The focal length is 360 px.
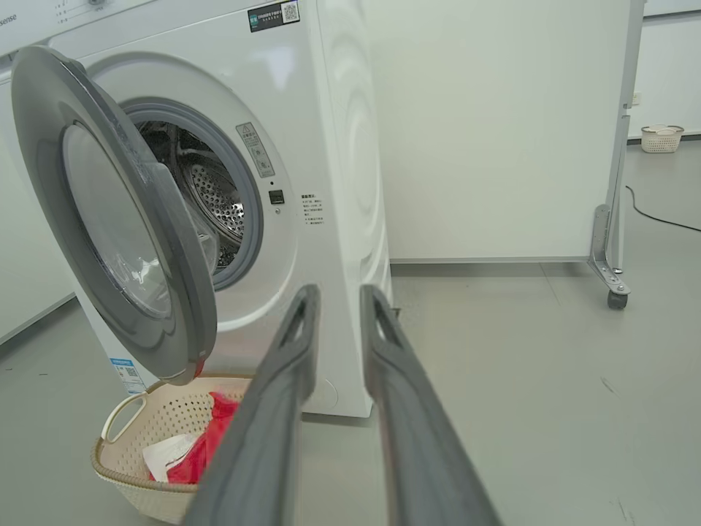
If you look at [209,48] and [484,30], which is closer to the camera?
[209,48]

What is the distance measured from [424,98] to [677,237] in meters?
0.98

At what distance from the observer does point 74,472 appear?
2.091 ft

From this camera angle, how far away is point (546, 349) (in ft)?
2.67

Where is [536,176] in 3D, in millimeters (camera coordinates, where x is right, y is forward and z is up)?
(460, 946, 214)

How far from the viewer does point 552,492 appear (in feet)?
1.69

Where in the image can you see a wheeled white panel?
(501, 131)

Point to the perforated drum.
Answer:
[216,204]

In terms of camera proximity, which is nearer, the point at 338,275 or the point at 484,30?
the point at 338,275

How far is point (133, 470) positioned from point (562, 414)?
0.76 metres

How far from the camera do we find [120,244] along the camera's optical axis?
586mm

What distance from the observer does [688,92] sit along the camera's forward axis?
9.428 feet

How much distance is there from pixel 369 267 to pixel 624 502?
52.6 centimetres

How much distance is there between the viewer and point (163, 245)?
1.096 feet

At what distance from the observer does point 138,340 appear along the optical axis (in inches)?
21.08

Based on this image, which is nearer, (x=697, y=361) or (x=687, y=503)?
(x=687, y=503)

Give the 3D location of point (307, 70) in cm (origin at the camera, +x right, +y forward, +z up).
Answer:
(-5.2, 43.9, 22.6)

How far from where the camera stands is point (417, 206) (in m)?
1.06

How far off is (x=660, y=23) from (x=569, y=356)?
326.5 cm
